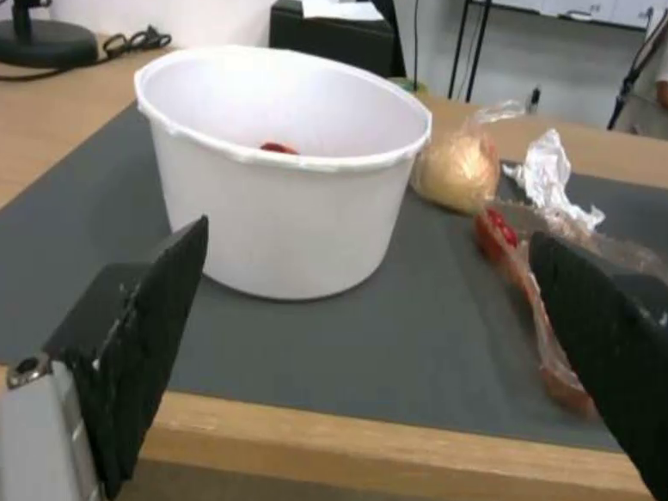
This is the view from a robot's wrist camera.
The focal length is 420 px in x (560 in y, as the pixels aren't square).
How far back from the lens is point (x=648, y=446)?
~8.3 cm

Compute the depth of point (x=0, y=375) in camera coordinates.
~23.8 cm

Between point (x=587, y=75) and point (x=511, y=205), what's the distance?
~318.1 cm

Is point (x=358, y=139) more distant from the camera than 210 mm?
yes

